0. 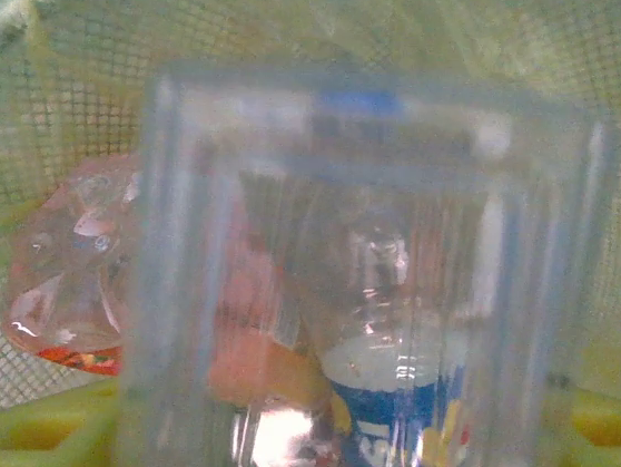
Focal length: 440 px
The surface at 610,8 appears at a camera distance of 10 cm.
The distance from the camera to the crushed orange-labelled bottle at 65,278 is 10 cm.
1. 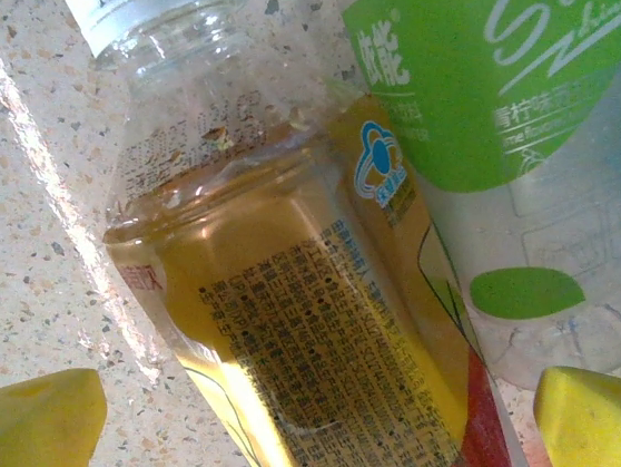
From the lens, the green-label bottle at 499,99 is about 7 cm away.
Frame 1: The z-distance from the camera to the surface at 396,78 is 8 cm.
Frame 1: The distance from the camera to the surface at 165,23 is 7 cm.
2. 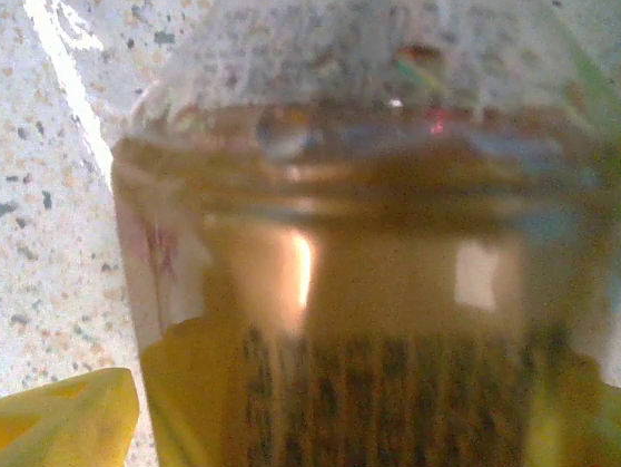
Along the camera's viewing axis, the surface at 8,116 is 9 cm out.
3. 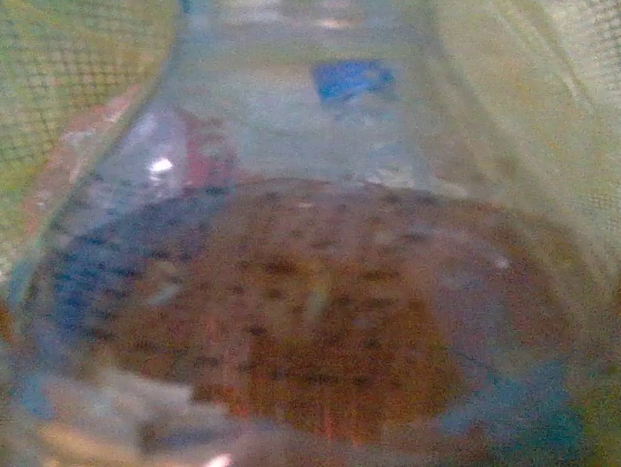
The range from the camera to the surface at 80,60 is 11 cm.
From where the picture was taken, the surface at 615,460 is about 6 cm away.
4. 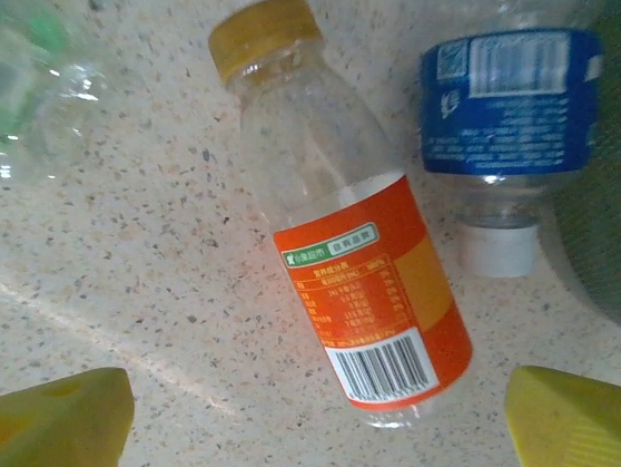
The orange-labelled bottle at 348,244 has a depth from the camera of 14 cm.
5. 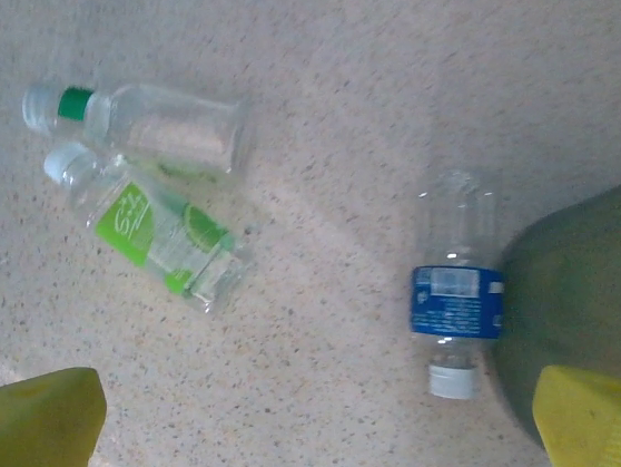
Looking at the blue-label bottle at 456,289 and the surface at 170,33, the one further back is the surface at 170,33.
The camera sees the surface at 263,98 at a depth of 37 cm.
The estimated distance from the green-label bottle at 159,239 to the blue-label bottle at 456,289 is 20 cm.
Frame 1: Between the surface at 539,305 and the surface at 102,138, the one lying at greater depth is the surface at 102,138.
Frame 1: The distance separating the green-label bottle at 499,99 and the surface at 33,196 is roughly 12 cm.
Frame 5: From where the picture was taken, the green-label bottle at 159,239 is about 28 cm away.
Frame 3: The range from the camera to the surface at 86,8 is 11 cm.
